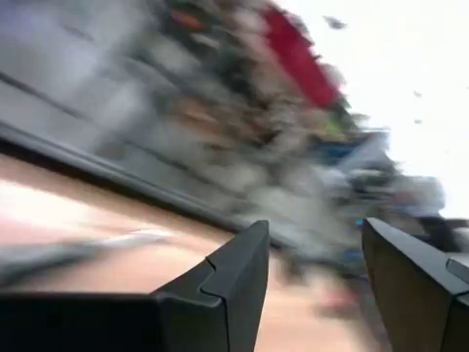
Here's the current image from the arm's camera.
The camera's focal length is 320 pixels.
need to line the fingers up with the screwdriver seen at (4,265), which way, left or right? left
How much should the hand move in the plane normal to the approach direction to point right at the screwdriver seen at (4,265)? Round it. left: 20 centimetres, down: 7 centimetres
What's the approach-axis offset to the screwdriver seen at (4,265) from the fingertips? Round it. 8 centimetres
